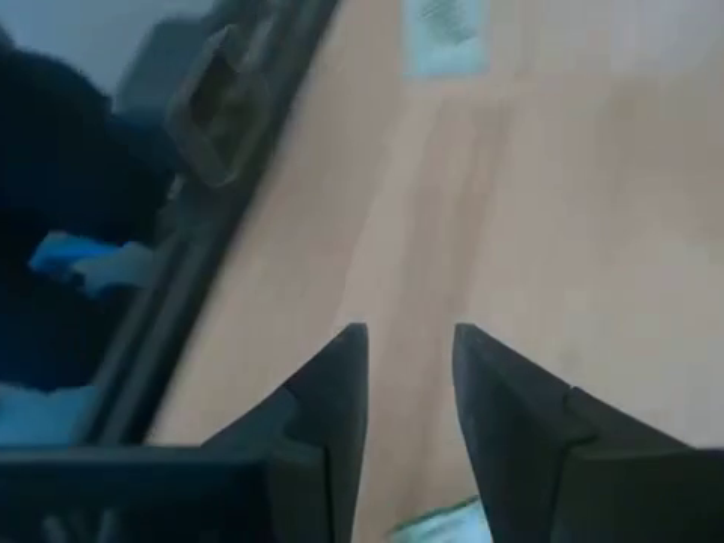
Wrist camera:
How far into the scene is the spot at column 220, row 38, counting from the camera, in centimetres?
16.5 cm
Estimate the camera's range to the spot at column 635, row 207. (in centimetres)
18.2 cm
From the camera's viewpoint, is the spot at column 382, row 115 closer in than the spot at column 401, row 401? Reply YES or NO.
NO
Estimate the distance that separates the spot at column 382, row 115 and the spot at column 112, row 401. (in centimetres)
15.5 cm
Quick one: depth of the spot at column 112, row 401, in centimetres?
17.4 cm
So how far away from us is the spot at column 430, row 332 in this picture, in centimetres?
17.4 cm
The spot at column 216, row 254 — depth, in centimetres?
19.4 cm
